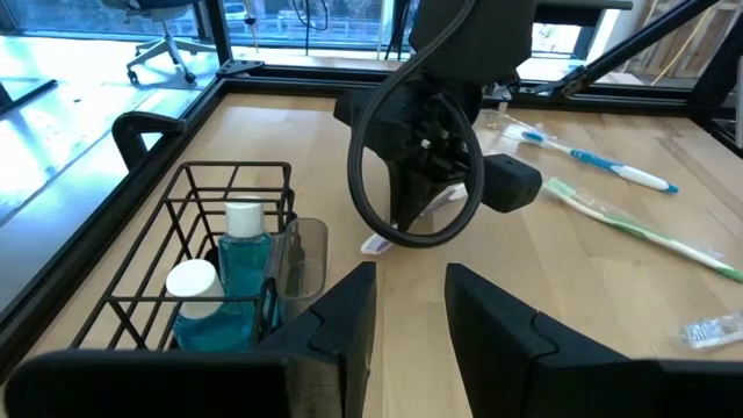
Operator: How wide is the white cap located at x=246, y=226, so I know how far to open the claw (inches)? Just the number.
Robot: 0.9
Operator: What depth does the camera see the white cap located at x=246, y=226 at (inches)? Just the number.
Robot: 8.9
